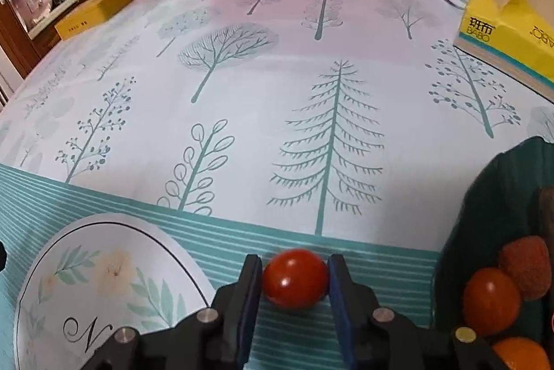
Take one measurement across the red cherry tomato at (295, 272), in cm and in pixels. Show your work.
Physical size ≈ 2.6 cm
Edge pixels: (295, 248), (295, 310)
Size in pixels = 310 - 248 = 62 px
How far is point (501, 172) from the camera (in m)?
0.115
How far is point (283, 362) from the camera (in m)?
0.107
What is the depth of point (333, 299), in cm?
10.0
